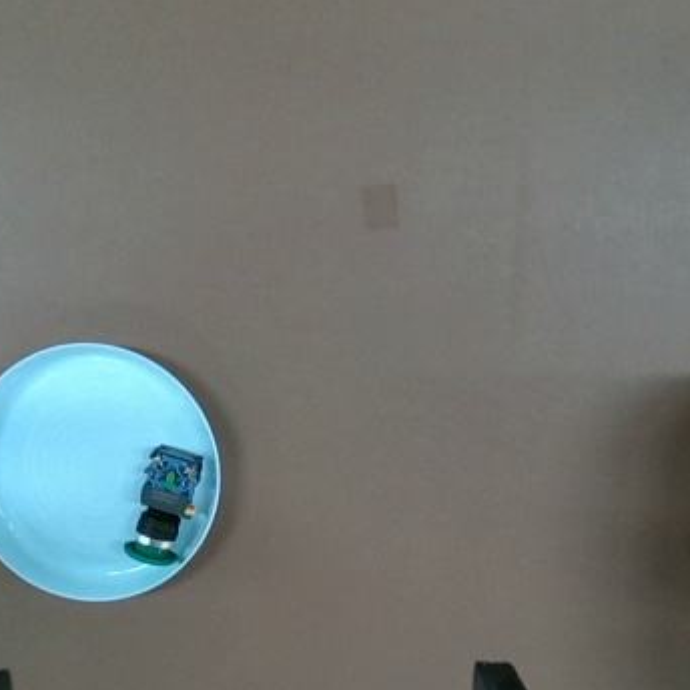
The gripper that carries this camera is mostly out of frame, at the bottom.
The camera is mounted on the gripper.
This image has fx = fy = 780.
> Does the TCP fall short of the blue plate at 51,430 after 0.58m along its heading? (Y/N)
N
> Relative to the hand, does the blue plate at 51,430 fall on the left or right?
left
